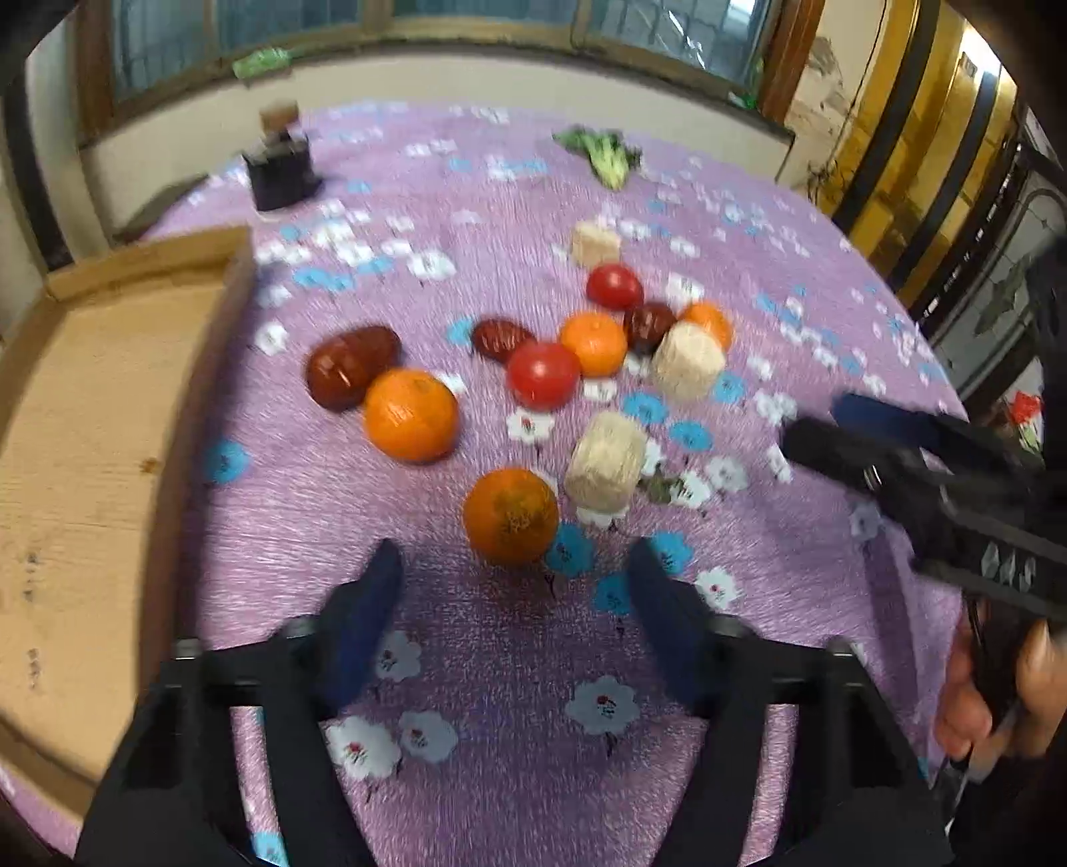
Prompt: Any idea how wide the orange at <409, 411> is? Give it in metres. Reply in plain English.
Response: For the orange at <409, 411>, the width is 0.03 m.

